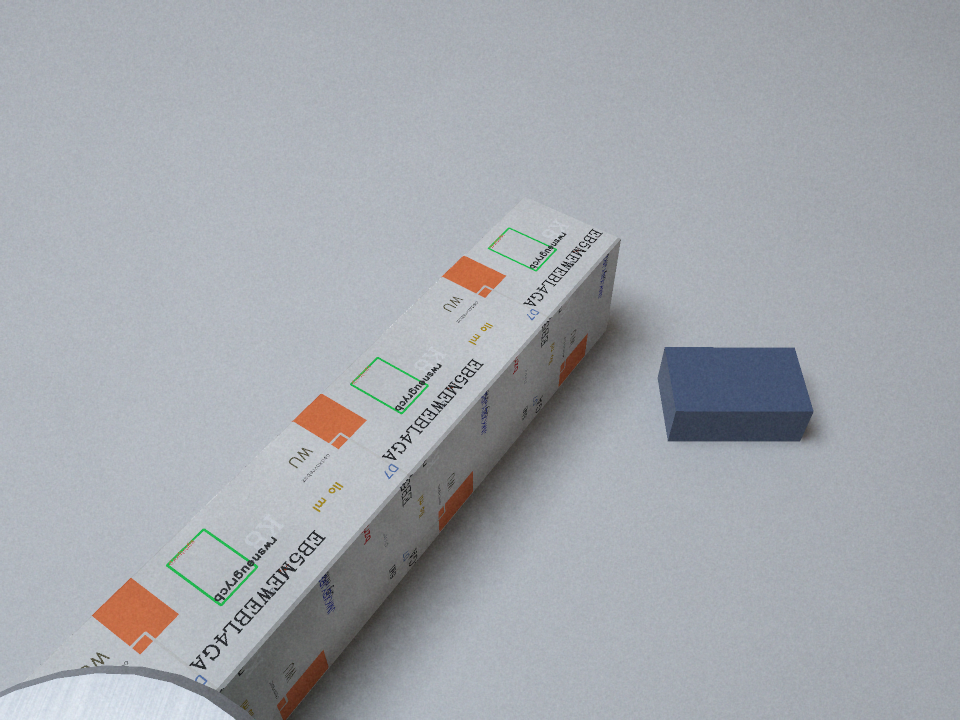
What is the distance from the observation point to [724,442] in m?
0.296

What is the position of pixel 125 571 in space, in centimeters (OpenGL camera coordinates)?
(-10.2, -6.1, -26.5)

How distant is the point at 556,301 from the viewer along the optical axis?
0.901 feet

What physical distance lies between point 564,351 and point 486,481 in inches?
1.92

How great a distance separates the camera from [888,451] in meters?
0.294

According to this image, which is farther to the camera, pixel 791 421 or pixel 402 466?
pixel 791 421

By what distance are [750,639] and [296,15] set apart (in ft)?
1.215

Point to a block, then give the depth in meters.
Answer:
(733,394), 0.288 meters

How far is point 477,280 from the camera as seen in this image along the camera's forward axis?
280mm

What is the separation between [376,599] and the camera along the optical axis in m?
0.253

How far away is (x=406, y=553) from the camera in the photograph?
0.257m

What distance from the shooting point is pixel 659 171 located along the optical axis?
386 millimetres

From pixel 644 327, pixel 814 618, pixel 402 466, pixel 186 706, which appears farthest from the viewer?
pixel 644 327

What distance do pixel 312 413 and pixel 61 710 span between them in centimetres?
12.4

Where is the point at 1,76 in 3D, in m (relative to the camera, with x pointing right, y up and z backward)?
(-0.223, 0.132, -0.430)

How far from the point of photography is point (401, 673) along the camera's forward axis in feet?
0.807

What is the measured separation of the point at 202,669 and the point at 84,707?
74mm

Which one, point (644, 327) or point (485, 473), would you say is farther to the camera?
point (644, 327)
